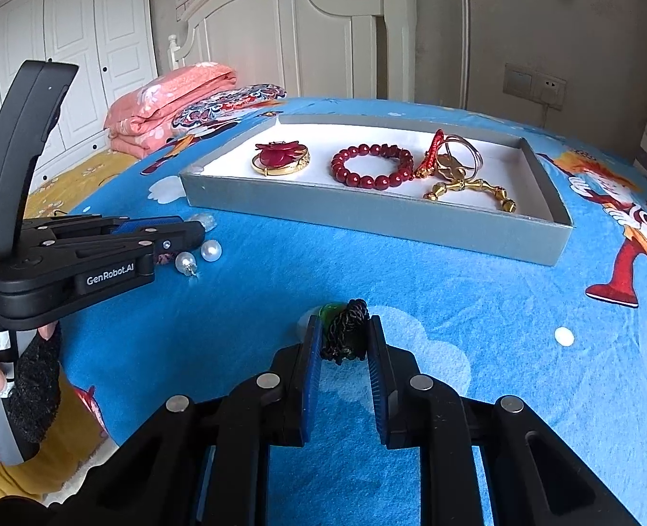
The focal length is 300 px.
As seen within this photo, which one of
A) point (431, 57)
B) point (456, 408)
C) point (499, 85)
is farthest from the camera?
point (431, 57)

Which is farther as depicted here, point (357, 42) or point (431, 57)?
point (357, 42)

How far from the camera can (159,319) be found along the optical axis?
0.15m

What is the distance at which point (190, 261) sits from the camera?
173mm

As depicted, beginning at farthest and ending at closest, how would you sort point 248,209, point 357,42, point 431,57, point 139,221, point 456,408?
point 357,42 > point 431,57 > point 248,209 > point 139,221 > point 456,408

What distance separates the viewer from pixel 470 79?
0.63m

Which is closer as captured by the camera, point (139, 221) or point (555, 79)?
point (139, 221)

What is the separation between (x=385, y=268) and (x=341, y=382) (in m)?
0.07

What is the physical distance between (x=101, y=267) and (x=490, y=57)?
2.910 ft

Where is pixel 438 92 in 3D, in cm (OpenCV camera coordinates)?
(32.8, -49.7, 70.9)

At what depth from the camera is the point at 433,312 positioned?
13.8cm

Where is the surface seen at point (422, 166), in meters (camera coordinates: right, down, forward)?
(0.083, -0.082, 0.232)

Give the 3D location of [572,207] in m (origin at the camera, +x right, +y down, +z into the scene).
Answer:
(0.223, -0.049, 0.193)

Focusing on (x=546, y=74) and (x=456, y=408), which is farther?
(x=546, y=74)

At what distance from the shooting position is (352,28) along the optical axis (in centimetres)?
69.4

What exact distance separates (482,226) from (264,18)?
120.5 centimetres

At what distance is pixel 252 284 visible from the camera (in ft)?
0.54

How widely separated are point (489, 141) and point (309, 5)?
900 mm

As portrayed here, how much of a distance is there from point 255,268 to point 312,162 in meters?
0.15

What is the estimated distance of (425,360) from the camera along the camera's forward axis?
11.9 cm

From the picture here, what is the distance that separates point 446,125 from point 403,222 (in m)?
0.17

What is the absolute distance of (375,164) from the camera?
0.26 meters

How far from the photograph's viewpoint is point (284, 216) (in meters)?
0.21
